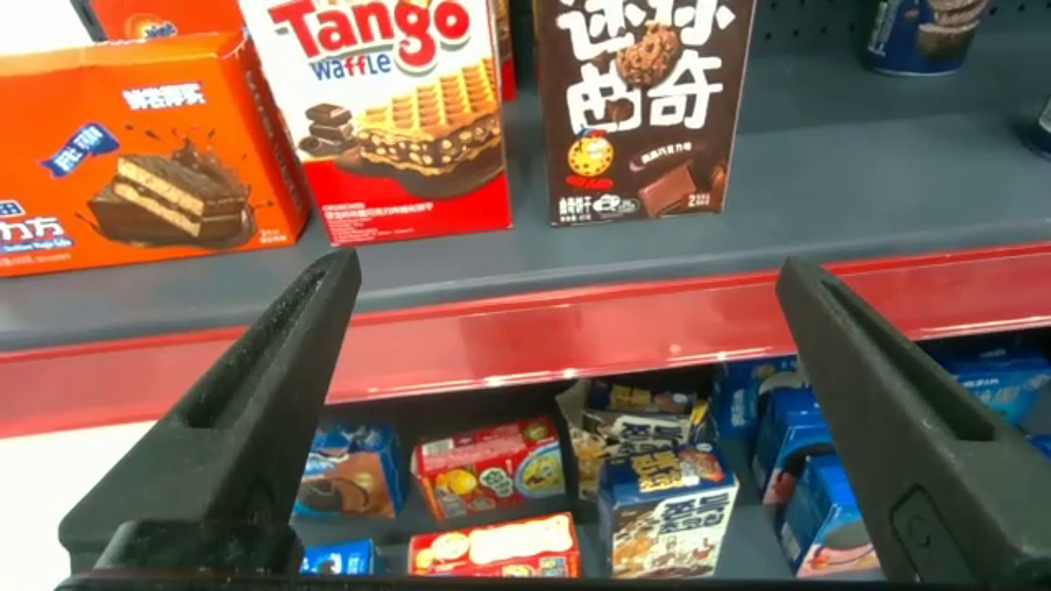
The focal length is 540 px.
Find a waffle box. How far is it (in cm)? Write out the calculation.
Position in the image: (386, 107)
Endpoints: (288, 123), (501, 107)
Apparent size = sqrt((501 - 288)^2 + (123 - 107)^2) = 214 px
Actual size ≈ 9.7 cm
Depth = focal length * actual size / apparent size = 540 * 9.7 / 214 = 24.5 cm
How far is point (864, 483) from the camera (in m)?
0.093
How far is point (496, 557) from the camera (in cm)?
50.0
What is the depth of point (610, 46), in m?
0.223
